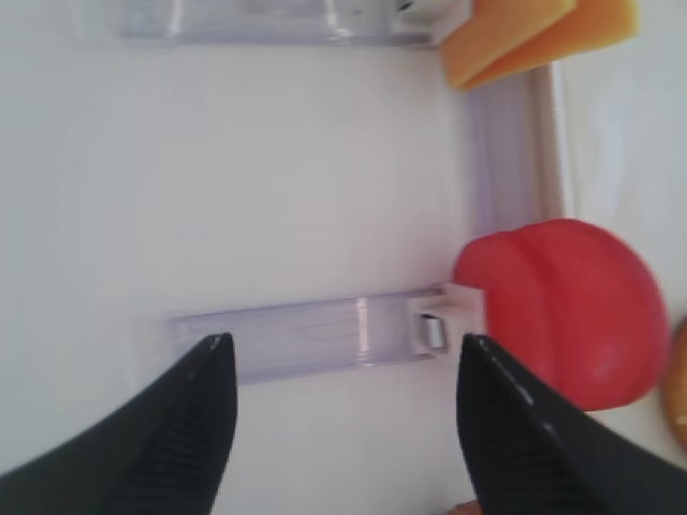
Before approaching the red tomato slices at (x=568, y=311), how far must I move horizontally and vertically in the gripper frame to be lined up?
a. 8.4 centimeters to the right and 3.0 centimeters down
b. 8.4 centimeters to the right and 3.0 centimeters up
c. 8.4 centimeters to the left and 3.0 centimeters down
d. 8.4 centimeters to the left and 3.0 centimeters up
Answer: a
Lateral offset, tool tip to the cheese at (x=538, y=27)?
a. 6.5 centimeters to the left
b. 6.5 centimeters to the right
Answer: b
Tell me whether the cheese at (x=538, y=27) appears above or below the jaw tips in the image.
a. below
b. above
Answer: b
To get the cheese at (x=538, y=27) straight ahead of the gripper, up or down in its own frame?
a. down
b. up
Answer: b
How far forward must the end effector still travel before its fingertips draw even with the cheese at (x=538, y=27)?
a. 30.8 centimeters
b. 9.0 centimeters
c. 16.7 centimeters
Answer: b
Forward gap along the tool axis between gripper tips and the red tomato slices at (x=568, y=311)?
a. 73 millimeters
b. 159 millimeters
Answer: a
